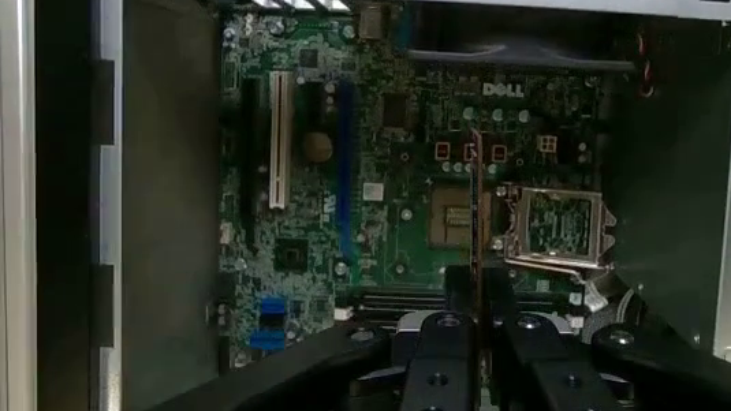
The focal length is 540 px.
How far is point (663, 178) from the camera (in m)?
0.274
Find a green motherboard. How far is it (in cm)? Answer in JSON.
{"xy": [347, 164], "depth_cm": 35.0}
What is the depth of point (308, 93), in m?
0.345
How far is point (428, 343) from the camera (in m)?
0.110
